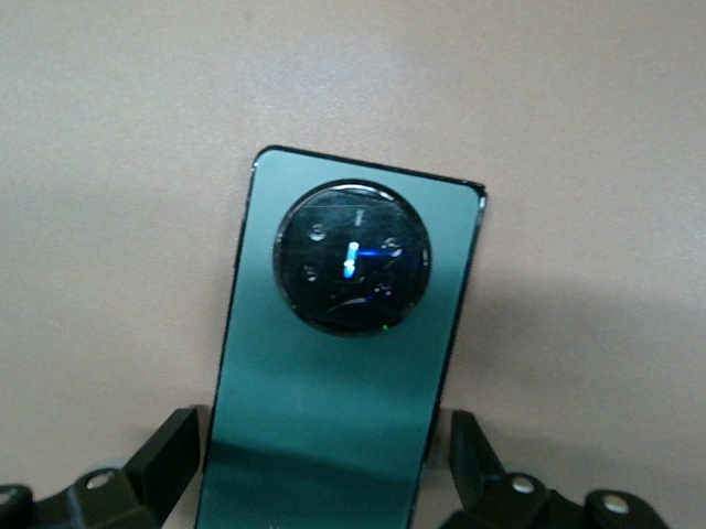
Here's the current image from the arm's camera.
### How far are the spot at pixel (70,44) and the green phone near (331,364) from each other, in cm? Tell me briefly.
13.6 cm

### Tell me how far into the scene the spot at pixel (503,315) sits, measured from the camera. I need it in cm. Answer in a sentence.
Its depth is about 13.8 cm.

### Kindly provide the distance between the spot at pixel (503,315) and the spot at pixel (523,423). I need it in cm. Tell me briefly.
roughly 3.7 cm

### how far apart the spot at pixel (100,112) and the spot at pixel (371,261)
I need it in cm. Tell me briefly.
roughly 10.4 cm

